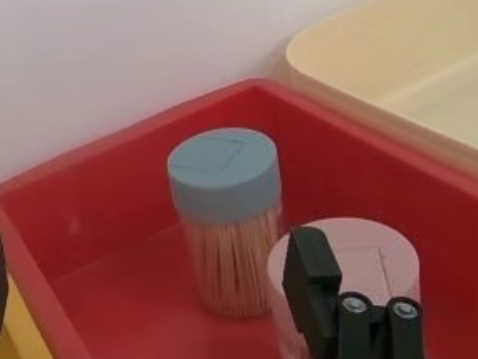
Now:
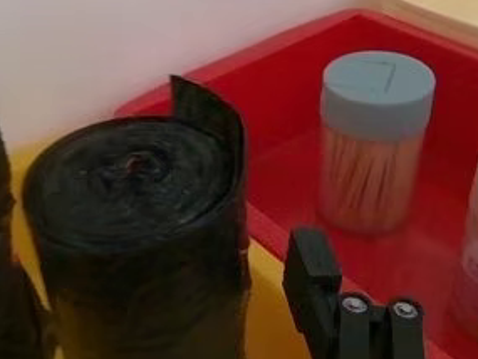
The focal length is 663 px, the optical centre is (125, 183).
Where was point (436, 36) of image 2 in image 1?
[319, 107]
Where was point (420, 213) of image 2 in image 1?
hidden
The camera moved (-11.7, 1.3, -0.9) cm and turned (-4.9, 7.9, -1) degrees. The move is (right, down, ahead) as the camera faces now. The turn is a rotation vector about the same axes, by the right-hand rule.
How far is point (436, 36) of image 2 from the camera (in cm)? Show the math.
Same point in image 1: (319, 107)
Lens distortion: small
Corrected for the turn = (319, 107) rotated by (4.9, -7.9, 1) degrees = (227, 55)
Shift in x = 227 - 436 = -209 px
Pixels from centre = 227 - 125 = 102 px
Depth = (focal length * move right - pixels from centre * move ahead) / shift = (663 * (-11.7) - 102 * (-0.9)) / (-209) = (-7757.1 - (-91.8)) / (-209) = -7665.3 / (-209) = 36.7 cm
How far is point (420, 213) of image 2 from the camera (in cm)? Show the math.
Same point in image 1: hidden, so can't triangulate
Estimated depth: about 35.4 cm
